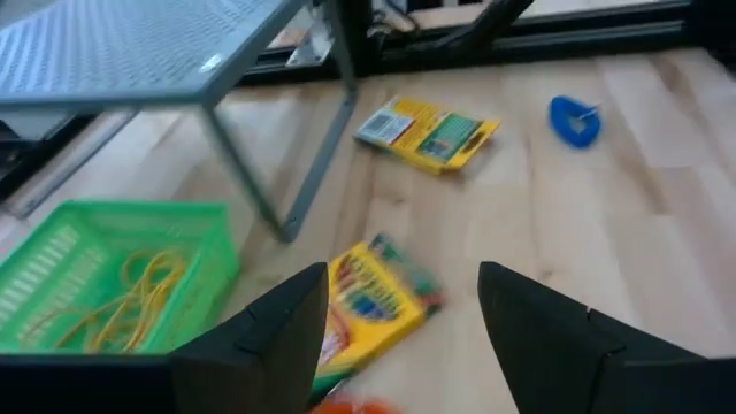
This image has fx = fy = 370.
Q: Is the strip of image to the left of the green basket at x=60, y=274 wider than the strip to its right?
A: no
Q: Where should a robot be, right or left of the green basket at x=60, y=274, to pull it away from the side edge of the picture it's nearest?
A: right
